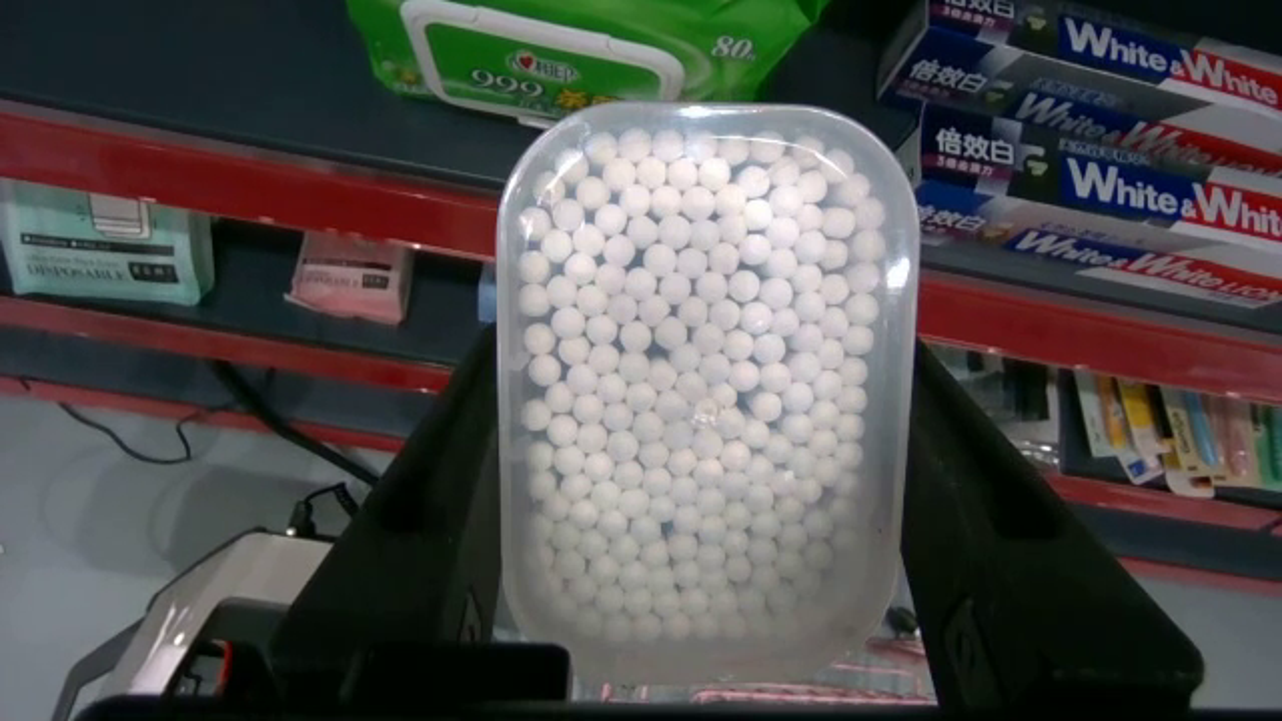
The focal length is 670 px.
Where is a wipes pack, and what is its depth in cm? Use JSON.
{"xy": [527, 59], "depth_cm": 27.7}
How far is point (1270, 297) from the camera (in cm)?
34.7
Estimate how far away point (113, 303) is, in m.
0.692
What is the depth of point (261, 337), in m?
0.714
